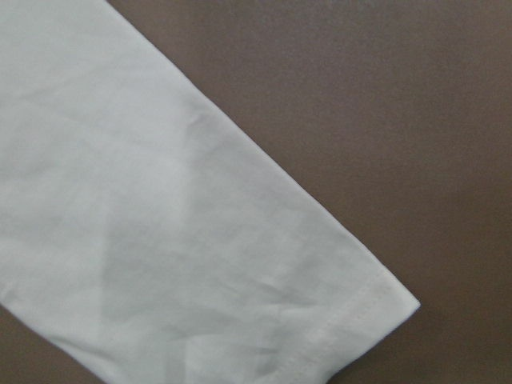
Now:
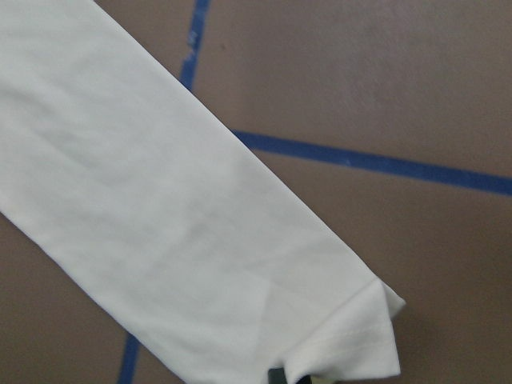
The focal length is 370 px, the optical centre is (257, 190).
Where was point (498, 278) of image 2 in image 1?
[386, 107]
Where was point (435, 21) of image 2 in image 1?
out of view
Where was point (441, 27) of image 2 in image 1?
out of view
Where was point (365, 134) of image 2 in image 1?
out of view
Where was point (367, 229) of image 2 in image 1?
[212, 50]
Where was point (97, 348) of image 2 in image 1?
out of view
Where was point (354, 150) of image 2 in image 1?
out of view
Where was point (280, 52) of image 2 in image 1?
out of view
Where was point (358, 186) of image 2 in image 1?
out of view
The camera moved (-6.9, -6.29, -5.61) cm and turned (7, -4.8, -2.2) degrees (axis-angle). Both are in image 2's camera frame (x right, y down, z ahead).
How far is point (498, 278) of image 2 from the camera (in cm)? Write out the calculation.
Same point in image 1: (386, 107)
Lens distortion: small
Corrected for the turn = (386, 107) rotated by (-7, 4.8, 2.2) degrees = (421, 157)
Parallax in y = 157 − 278 = -121 px
Pixels from centre = 157 − 190 = -33 px
Depth = (focal length × move down − pixels from centre × move ahead) ÷ parallax = (370 × (-6.29) − (-33) × (-5.61)) ÷ (-121) = (-2327.3 − 185.13) ÷ (-121) = -2512.43 ÷ (-121) = 20.8 cm
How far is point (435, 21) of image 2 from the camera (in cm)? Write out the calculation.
Same point in image 1: out of view, so can't triangulate
Estimated depth ≈ 22.3 cm
